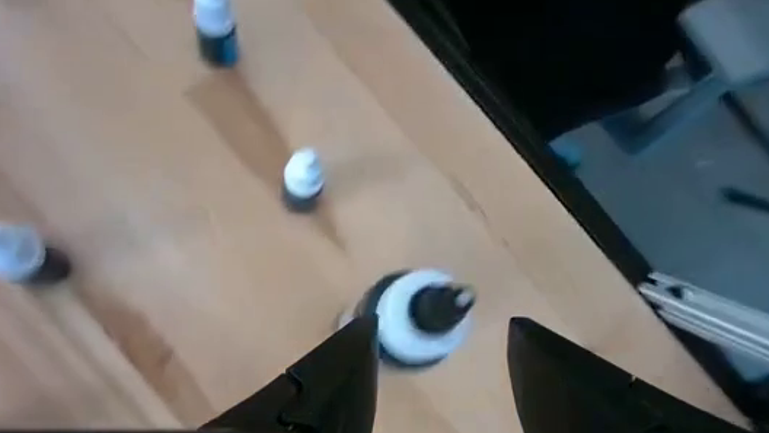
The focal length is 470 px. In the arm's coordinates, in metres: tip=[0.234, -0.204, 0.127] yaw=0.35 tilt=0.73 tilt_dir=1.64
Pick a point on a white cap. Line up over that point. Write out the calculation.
White cap: pixel (9, 251)
Where the gripper would land: (420, 358)
Error right in the picture ~ -0.136 m
Error up in the picture ~ 0.038 m
Picture right, in the arm's axes = (cos(yaw), sin(yaw)) = (cos(0.35), sin(0.35)) = (0.939, 0.343)
Picture up, in the arm's axes = (-sin(yaw), cos(yaw)) = (-0.343, 0.939)
Move = error right * picture right + error up * picture up = -0.136 * (0.939, 0.343) + 0.038 * (-0.343, 0.939) = (-0.141, -0.011) m
Goal = tip + move = (0.234, -0.204) + (-0.141, -0.011) = (0.093, -0.215) m
Distance to move = sqrt((-0.141)**2 + (-0.011)**2) = 0.141 m
Lined up to begin with (within 0.02 m)? 0.141 >= 0.02, so no
